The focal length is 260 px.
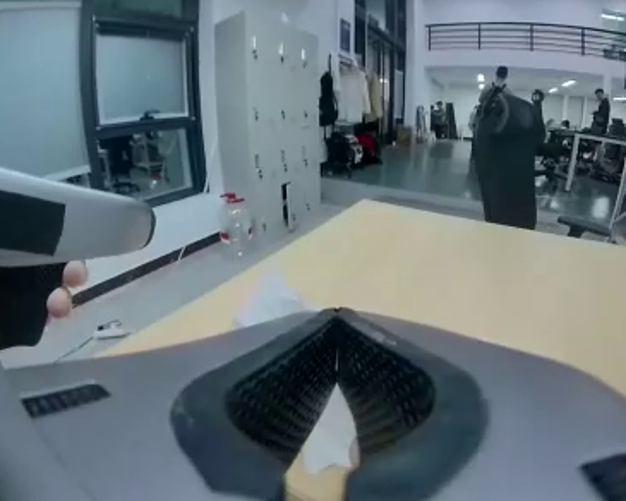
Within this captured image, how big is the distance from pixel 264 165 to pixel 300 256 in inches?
59.95

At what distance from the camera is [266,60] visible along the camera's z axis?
5.158 ft

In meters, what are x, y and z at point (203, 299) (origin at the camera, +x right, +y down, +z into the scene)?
(-0.206, 0.097, 0.493)

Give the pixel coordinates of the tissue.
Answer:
(328, 436)

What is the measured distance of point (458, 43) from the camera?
348.3 centimetres

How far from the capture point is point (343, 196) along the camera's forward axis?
285.7cm

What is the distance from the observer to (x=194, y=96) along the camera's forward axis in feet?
6.240

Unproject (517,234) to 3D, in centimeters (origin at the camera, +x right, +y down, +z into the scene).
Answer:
(58.3, -1.9, 62.7)

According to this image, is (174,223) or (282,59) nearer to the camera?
(282,59)

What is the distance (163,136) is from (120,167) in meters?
0.462

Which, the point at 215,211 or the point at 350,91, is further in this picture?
the point at 350,91

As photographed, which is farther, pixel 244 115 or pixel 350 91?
pixel 350 91

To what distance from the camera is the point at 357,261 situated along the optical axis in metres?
0.593

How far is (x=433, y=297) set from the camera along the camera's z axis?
464 millimetres

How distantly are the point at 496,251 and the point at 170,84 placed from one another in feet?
8.146

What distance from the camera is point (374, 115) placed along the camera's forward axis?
119.98 inches

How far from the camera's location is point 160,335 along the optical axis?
1.346ft

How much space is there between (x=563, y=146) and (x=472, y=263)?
10.954ft
